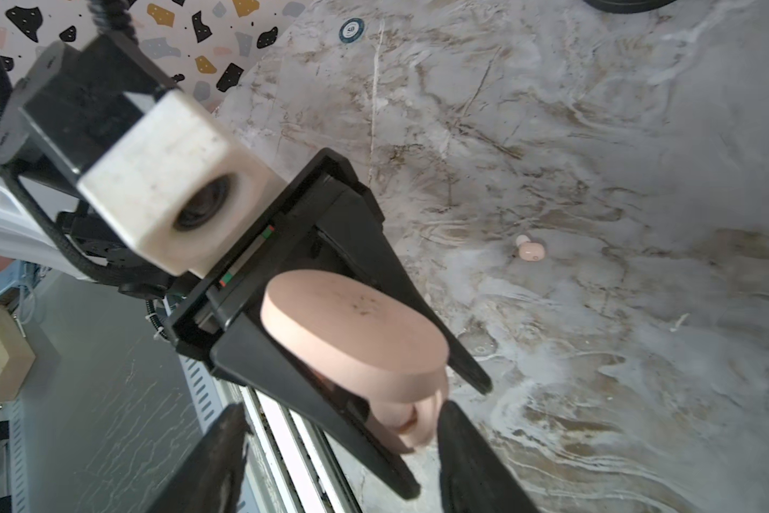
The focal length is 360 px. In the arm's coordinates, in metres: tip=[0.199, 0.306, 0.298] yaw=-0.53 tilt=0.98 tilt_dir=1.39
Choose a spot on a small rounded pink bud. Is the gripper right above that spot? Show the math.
Small rounded pink bud: at (532, 250)
Where the gripper would land: (480, 397)
Offset right in the image ≈ 0.066 m
Offset up in the image ≈ 0.114 m
Image right, in the arm's axes = (cos(yaw), sin(yaw)) = (cos(-0.53), sin(-0.53)) = (0.863, -0.506)
Image up, in the arm's axes = (-sin(yaw), cos(yaw)) = (0.506, 0.863)
Move = offset right * image right + offset up * image up = 0.066 * (0.863, -0.506) + 0.114 * (0.506, 0.863) = (0.115, 0.065) m
New position = tip + move = (0.199, 0.306) + (0.115, 0.065) = (0.314, 0.371) m
Distance to move = sqrt(0.115^2 + 0.065^2) = 0.132 m
Lined up (within 0.02 m)? 0.132 >= 0.02, so no
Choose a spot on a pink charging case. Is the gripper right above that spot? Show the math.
Pink charging case: at (352, 320)
Where the gripper would land: (480, 397)
Offset right in the image ≈ 0.002 m
Offset up in the image ≈ 0.023 m
Image right, in the arm's axes = (cos(yaw), sin(yaw)) = (cos(-0.53), sin(-0.53)) = (0.863, -0.506)
Image up, in the arm's axes = (-sin(yaw), cos(yaw)) = (0.506, 0.863)
Move = offset right * image right + offset up * image up = 0.002 * (0.863, -0.506) + 0.023 * (0.506, 0.863) = (0.013, 0.019) m
New position = tip + move = (0.199, 0.306) + (0.013, 0.019) = (0.212, 0.325) m
Distance to move = sqrt(0.013^2 + 0.019^2) = 0.023 m
Lined up (within 0.02 m)? 0.023 >= 0.02, so no
